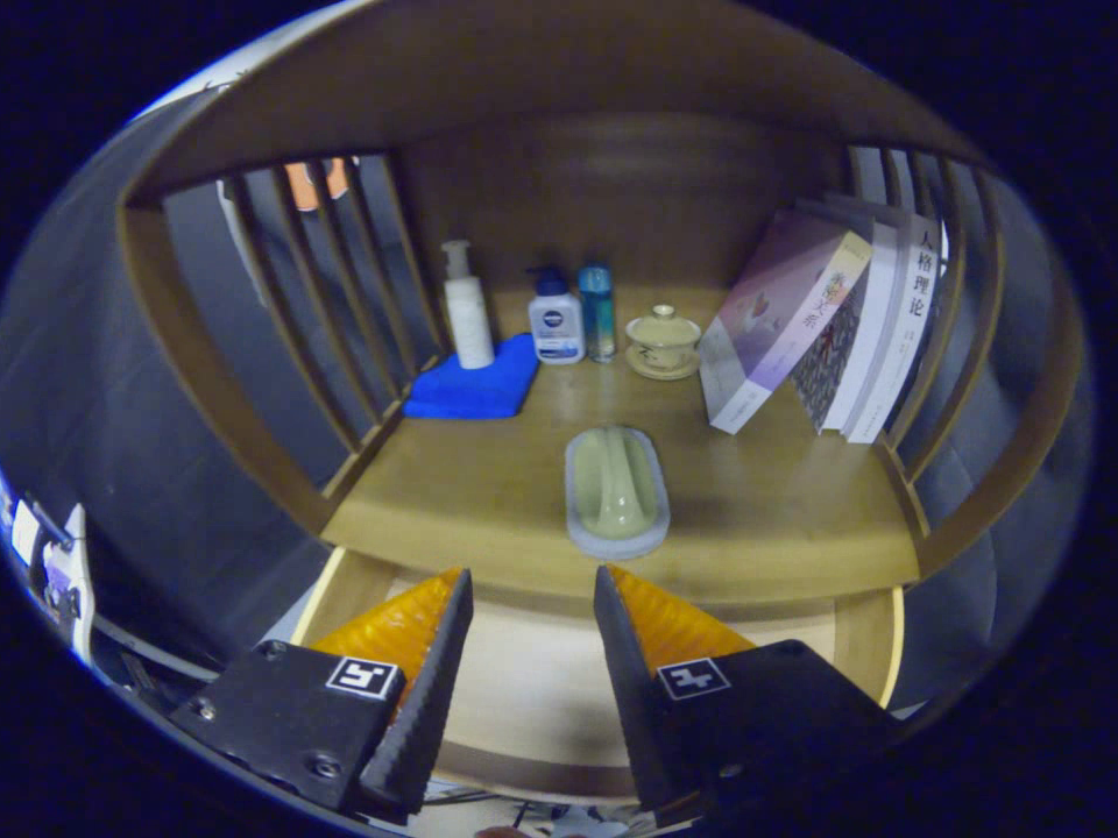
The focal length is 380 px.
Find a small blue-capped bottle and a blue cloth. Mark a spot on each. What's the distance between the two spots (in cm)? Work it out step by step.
Small blue-capped bottle: pixel (592, 275), depth: about 37.0 cm
Blue cloth: pixel (457, 393), depth: about 39.6 cm
Offset in the image plane: about 20.5 cm
Depth offset = 39.6 - 37.0 = 2.6 cm
Straight-line distance = sqrt(offset in the image plane^2 + depth offset^2) = sqrt(20.5^2 + 2.6^2) = 20.7 cm
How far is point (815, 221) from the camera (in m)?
0.201
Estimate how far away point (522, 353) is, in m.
0.454
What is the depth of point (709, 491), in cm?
27.7
